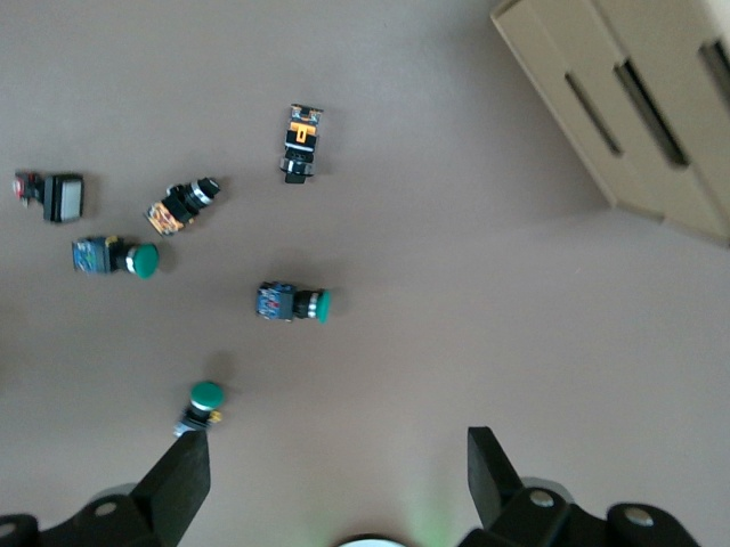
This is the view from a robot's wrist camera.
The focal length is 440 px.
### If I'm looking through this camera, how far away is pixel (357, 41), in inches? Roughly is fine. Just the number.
17

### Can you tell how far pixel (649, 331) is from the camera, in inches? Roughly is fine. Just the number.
21

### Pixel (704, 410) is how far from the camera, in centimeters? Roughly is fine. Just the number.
58

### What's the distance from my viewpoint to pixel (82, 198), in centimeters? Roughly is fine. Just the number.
47

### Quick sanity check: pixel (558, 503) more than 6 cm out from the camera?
yes

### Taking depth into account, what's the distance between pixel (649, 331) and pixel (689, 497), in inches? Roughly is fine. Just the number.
11

